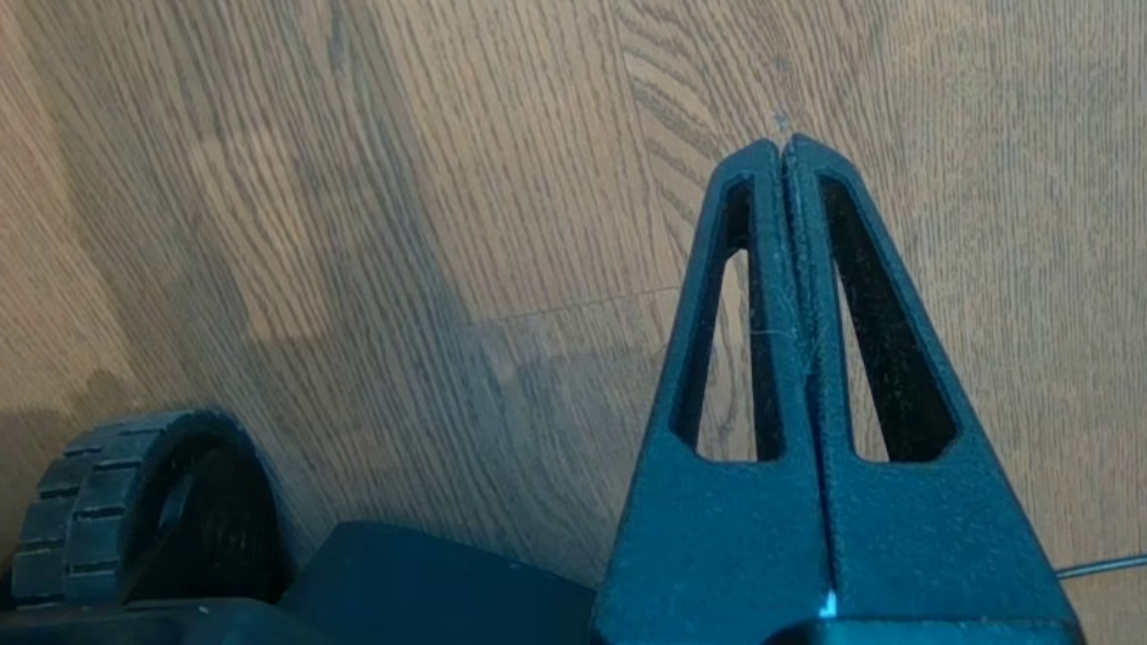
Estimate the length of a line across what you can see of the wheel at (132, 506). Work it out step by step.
True size ≈ 12.8 cm
Endpoints: (25, 510), (274, 503)
Size in the image = √((274 − 25)² + (510 − 503)²) = 249 px
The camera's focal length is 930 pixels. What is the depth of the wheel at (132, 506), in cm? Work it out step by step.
Distance from the camera = focal length × true size / size in the image = 930 × 12.8 / 249 = 47.8 cm
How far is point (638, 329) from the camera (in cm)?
50.6
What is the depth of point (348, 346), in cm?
51.5
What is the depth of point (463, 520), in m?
0.56
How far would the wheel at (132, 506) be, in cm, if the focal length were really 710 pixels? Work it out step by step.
Distance from the camera = focal length × true size / size in the image = 710 × 12.8 / 249 = 36.5 cm
